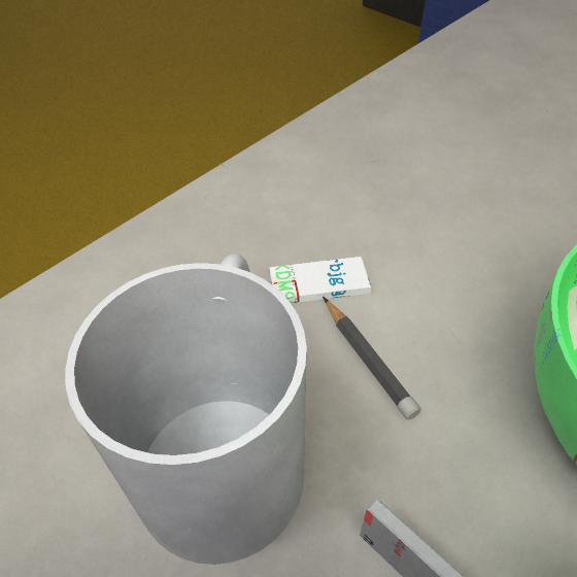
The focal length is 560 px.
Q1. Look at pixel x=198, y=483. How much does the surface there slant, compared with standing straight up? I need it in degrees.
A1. 0

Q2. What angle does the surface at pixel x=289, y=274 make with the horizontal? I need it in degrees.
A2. 0

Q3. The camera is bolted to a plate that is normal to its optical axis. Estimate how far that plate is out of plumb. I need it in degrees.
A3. 49

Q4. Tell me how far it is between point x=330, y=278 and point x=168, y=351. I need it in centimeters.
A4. 13.3

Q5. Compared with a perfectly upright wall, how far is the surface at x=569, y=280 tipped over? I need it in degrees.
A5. 8

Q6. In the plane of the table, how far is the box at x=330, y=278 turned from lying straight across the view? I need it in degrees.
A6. 8

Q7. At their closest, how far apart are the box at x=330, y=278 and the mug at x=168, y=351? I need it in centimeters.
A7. 4.8

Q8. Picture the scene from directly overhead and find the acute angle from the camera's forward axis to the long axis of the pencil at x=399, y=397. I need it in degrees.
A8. 28

